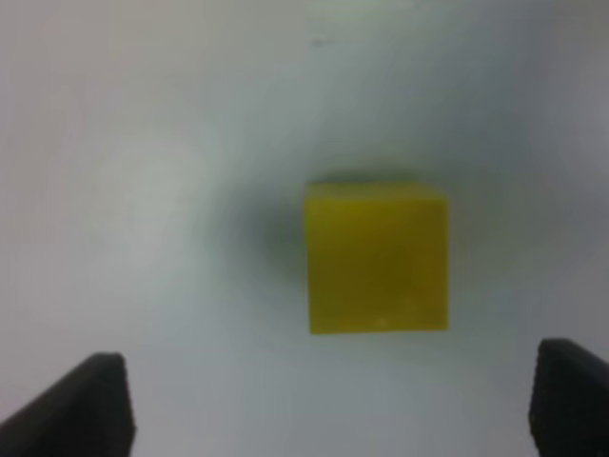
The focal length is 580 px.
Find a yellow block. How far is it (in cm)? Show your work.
Location: (377, 237)
Opposite edges: (309, 258), (447, 256)
Size in the image = √((447 − 309)² + (258 − 256)²) = 138 px
True size ≈ 3.7 cm
Depth = focal length × true size ÷ size in the image = 580 × 3.7 ÷ 138 = 15.6 cm
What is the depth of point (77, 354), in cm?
19.8
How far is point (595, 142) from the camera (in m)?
0.187
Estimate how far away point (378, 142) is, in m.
0.188
